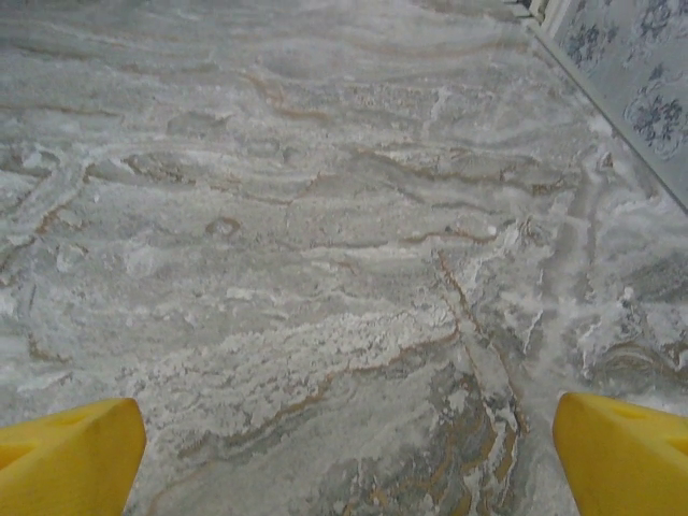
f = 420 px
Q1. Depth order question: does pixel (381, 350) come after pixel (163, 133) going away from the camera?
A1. No.

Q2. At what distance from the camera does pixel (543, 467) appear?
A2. Its depth is about 136mm.

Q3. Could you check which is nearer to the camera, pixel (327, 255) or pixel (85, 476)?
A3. Pixel (85, 476) is closer to the camera.

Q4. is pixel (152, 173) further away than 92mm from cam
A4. Yes.

